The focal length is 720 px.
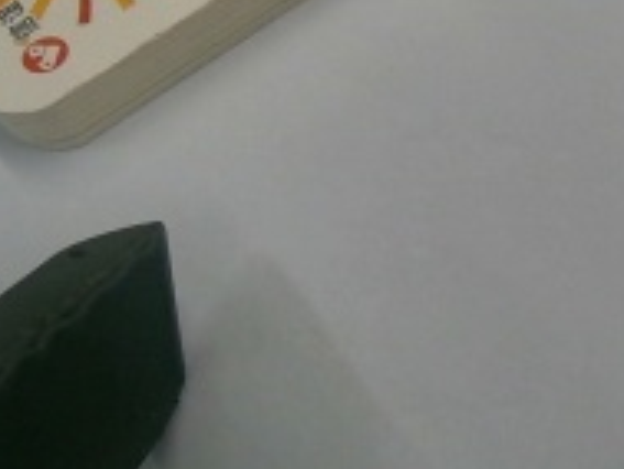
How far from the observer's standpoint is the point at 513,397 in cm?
9.3

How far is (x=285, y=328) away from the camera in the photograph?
10.2cm

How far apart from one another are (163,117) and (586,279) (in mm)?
71

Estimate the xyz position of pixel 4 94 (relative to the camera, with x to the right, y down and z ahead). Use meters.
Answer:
(-0.043, -0.021, 0.114)

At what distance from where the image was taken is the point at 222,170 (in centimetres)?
11.5

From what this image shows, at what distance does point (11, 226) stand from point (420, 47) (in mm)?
69

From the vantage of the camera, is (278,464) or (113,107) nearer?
(278,464)

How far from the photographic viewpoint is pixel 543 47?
11.5cm

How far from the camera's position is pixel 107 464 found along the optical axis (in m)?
0.07

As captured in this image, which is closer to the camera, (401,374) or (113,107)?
(401,374)

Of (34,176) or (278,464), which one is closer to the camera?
(278,464)

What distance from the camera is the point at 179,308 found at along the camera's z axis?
10.7cm

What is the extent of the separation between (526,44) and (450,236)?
0.04 metres

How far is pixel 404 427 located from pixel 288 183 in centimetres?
4.1

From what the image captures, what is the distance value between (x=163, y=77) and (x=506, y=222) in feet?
0.20

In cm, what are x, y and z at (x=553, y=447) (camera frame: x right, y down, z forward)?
(3.1, 2.8, 8.9)

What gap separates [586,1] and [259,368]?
0.269 ft

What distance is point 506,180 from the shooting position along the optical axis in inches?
4.18

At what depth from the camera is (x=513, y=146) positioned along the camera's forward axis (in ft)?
0.35

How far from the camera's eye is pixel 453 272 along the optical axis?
0.333 feet

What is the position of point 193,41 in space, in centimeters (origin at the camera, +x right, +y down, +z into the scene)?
(-1.8, -3.1, 11.9)
